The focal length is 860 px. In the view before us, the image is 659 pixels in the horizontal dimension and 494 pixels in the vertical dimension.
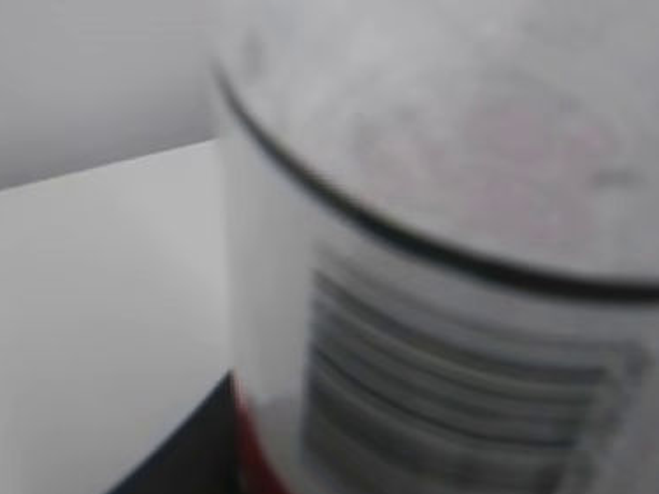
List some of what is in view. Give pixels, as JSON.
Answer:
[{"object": "bottle", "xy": [503, 213]}]

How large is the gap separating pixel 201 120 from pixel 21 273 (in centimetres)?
11.4

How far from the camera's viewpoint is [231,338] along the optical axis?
0.288 m

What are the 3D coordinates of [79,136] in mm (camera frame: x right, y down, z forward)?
(-101, -46, 363)

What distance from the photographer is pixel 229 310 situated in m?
0.297

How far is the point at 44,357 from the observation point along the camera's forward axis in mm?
279

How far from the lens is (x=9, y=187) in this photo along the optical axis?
1.180ft

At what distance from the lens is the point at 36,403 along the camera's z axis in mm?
265

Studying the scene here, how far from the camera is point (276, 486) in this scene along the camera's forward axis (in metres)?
0.089

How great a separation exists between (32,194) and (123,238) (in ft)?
0.151

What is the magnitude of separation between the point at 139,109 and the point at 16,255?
0.085 metres

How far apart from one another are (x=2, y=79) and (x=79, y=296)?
9.2cm

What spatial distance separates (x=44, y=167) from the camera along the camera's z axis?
1.189ft

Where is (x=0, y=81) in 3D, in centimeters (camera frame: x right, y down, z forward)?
(-12.1, -6.2, 33.1)

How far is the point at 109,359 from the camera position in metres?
0.279
